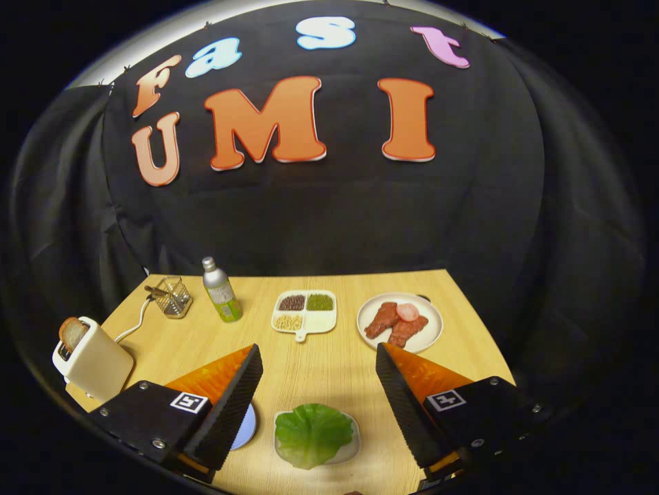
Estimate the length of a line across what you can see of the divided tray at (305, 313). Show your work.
Physical span ≈ 16.4 cm
Edge pixels: (272, 315), (336, 315)
Apparent span = 336 - 272 = 64 px
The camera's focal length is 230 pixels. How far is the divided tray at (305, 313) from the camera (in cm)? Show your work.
Distance = focal length · physical span / apparent span = 230 · 16.4 / 64 = 58.9 cm
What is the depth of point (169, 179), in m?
0.664
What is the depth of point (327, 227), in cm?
68.8
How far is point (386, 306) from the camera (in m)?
0.533
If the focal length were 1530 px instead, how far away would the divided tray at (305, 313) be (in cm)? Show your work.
Distance = focal length · physical span / apparent span = 1530 · 16.4 / 64 = 392.1 cm
